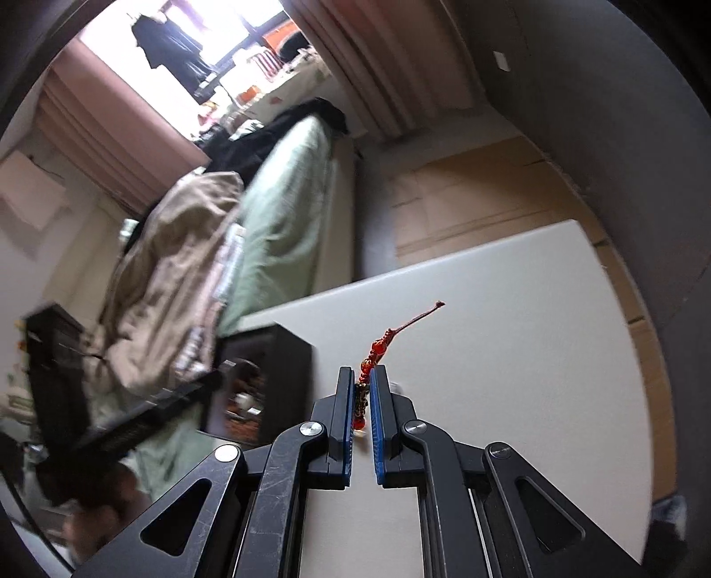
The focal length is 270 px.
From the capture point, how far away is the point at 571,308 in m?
0.167

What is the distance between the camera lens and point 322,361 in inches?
10.86

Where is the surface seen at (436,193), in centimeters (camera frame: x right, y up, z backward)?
(30.4, 44.4, -98.3)

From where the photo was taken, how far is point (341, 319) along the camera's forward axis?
0.290 metres

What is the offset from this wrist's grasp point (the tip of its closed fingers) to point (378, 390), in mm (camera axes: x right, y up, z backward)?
(7, 4, 26)

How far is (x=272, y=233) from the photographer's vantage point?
0.550 metres

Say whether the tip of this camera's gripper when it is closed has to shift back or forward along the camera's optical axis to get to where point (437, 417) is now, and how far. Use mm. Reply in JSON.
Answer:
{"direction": "forward", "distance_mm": 62}

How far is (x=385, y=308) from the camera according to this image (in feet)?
0.880

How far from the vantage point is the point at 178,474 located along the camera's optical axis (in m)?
0.301

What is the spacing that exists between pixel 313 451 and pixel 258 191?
759 millimetres

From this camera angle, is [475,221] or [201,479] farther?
[475,221]

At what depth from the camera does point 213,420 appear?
256 millimetres

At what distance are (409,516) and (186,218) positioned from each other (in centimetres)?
70.5

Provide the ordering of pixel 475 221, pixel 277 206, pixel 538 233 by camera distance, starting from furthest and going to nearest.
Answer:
1. pixel 475 221
2. pixel 277 206
3. pixel 538 233

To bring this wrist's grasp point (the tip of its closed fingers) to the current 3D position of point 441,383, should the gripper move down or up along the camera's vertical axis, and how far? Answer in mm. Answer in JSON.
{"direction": "down", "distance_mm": 25}

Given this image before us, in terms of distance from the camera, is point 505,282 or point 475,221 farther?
point 475,221

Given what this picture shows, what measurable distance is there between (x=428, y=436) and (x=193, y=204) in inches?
27.64

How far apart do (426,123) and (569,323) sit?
4.909 ft

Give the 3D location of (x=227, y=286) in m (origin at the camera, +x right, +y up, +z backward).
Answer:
(-0.242, 0.035, -0.464)

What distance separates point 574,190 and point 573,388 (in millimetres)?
892

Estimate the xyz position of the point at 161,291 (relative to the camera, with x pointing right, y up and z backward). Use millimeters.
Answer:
(-442, 34, -497)

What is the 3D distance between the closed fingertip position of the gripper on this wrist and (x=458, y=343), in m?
0.115

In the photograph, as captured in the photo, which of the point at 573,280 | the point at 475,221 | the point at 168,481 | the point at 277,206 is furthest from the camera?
the point at 475,221

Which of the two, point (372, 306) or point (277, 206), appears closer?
point (372, 306)

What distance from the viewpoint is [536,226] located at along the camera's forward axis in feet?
2.253

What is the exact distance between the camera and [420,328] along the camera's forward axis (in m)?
0.237

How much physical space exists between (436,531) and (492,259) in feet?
0.764
